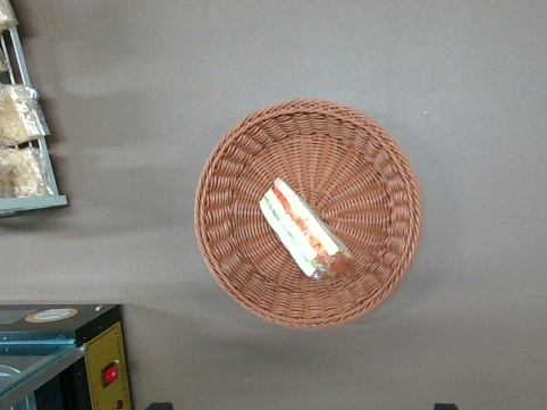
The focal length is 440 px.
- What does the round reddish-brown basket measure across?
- 29.2 centimeters
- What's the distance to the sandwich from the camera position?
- 52.7 centimeters
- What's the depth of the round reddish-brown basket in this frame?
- 59.1 centimeters
